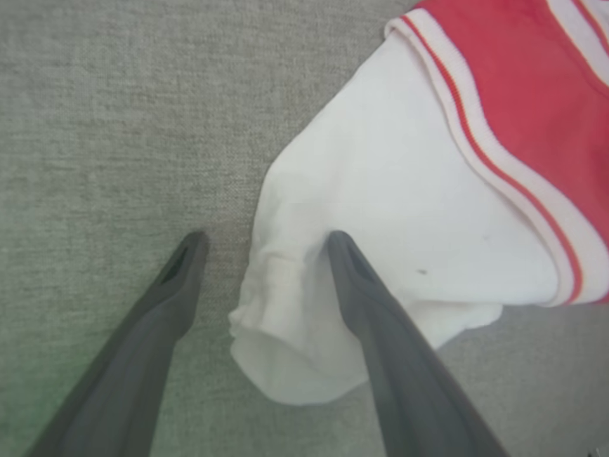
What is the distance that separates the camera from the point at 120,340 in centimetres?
6.3

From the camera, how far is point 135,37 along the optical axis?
86 mm

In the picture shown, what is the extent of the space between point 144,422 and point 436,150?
0.124 m

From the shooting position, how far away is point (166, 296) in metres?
0.074

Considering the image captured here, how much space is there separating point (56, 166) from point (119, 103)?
0.025 metres

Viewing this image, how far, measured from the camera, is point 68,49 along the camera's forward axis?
80mm

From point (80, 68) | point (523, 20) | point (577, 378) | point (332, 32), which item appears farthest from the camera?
point (577, 378)

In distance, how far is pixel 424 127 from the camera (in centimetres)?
11.9

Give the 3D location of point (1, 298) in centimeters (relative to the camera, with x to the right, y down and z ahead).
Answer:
(-8.4, 2.0, 7.7)

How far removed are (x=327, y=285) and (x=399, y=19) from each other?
0.103m

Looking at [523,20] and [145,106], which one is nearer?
[145,106]

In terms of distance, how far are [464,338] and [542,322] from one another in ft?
0.169

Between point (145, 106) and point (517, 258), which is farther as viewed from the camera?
point (517, 258)

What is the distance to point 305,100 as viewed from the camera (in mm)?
106

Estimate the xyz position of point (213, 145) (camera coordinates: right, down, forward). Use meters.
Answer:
(-0.029, -0.026, 0.095)

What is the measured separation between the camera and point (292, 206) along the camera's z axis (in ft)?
0.336

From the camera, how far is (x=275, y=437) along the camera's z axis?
113mm

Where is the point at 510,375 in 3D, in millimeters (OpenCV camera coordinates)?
(100, 72, 158)

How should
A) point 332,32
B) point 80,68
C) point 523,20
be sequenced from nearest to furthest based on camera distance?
point 80,68, point 332,32, point 523,20

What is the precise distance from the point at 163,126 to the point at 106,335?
65 millimetres

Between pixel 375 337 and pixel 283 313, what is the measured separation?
0.032m

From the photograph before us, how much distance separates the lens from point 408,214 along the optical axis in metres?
0.117
